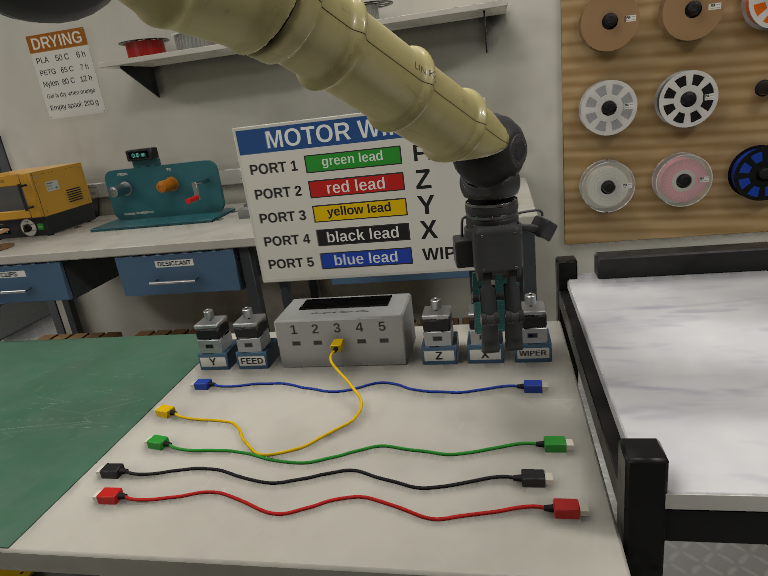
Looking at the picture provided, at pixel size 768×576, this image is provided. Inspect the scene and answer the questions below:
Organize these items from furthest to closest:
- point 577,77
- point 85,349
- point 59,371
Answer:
point 577,77 → point 85,349 → point 59,371

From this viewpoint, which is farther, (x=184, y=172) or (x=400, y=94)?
(x=184, y=172)

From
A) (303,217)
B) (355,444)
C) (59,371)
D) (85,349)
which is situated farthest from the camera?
(85,349)

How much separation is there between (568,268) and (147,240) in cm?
159.7

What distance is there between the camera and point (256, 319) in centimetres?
91.9

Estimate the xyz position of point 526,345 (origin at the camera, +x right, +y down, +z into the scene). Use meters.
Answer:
(0.211, 0.085, 0.834)

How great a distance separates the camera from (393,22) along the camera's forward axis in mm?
1998

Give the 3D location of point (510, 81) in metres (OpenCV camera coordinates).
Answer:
(0.502, -0.820, 2.235)

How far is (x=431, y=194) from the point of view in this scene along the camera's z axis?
903 millimetres

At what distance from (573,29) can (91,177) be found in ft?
7.369

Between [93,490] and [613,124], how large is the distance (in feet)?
6.878

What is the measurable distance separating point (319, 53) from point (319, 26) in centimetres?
2.0

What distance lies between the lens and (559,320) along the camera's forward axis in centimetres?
104.2

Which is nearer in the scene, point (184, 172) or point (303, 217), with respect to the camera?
point (303, 217)

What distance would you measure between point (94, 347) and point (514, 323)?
846 mm

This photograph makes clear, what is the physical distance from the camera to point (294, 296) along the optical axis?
273.8cm

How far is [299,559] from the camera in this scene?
53.5 centimetres

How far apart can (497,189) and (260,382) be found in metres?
0.476

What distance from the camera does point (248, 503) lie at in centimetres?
61.4

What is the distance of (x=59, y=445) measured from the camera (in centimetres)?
77.9

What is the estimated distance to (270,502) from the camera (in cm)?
61.7

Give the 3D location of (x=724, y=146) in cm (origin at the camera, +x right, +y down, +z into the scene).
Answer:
(130.8, -54.4, 216.3)

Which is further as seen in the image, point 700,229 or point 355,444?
point 700,229
